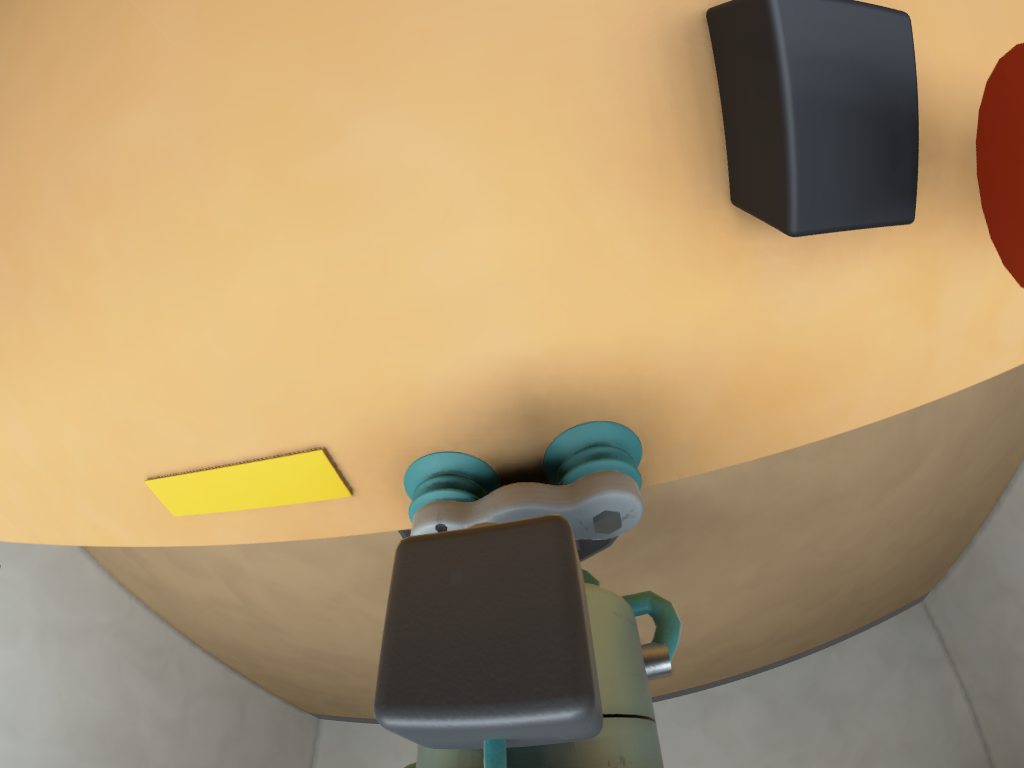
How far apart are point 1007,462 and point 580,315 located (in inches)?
128.57

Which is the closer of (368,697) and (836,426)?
(836,426)

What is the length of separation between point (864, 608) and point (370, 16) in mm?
3736

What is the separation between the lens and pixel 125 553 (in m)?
1.591

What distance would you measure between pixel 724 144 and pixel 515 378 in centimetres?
8.3

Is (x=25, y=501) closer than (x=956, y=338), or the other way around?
(x=956, y=338)

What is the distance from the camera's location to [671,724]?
2628 millimetres

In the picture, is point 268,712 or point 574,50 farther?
point 268,712

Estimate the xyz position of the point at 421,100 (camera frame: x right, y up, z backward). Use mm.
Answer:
(-20, 61, -84)

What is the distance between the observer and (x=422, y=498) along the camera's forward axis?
0.133m

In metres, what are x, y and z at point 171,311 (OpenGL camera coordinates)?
(-0.102, 0.022, -0.108)

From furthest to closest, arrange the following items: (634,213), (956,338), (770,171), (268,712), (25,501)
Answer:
(268,712) → (25,501) → (956,338) → (634,213) → (770,171)

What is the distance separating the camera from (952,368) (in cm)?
12.9

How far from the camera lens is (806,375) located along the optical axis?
128mm

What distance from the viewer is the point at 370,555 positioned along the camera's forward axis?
4.828 feet

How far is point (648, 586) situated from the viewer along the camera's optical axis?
65.22 inches

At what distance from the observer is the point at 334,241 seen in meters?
0.101

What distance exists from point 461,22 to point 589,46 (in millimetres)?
28

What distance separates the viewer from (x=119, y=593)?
177.4 cm

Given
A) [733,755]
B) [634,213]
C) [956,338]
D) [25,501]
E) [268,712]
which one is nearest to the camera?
[634,213]

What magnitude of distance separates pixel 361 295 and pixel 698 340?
3.62 inches

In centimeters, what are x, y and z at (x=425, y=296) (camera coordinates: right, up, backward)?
(-2.2, 2.2, -11.1)
